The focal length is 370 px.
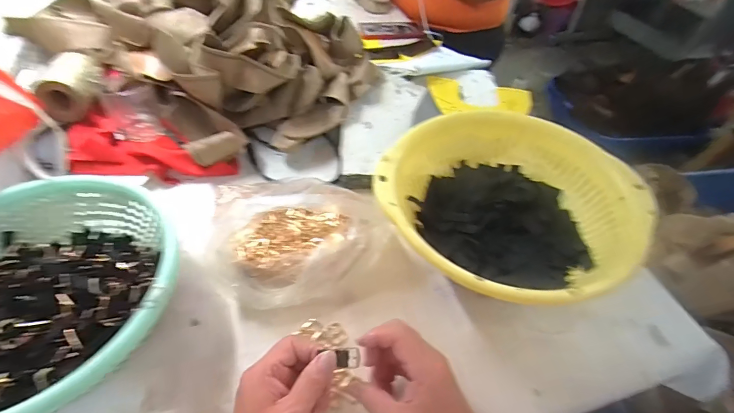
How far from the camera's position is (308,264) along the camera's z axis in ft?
1.486

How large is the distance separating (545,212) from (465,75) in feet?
1.269

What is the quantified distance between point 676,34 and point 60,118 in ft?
5.832

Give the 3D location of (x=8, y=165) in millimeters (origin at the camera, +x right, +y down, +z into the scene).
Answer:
(-499, -57, 522)

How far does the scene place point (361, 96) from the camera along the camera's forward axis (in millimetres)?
656

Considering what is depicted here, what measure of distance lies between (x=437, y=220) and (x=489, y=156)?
135mm

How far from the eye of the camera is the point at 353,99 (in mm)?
647

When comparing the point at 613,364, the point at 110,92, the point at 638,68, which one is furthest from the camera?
the point at 638,68

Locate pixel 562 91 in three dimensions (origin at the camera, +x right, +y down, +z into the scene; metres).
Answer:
(0.762, -0.448, 1.449)

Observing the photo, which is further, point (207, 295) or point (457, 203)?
point (457, 203)

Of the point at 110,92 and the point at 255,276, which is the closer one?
the point at 255,276

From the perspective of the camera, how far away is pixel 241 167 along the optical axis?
59.7 cm

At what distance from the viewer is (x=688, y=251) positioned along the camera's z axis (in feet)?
1.951

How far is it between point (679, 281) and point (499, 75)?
150.5cm

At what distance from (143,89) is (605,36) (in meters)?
1.704

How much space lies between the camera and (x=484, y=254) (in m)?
0.450

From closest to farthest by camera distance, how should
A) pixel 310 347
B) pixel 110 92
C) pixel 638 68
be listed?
1. pixel 310 347
2. pixel 110 92
3. pixel 638 68

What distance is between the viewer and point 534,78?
69.32 inches

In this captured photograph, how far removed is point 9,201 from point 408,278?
1.500 feet

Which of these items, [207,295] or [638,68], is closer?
[207,295]

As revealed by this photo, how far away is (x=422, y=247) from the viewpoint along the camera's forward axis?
1.226ft

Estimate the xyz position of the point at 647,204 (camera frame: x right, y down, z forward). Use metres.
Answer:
(0.313, -0.003, 0.414)

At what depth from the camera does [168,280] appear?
14.18 inches
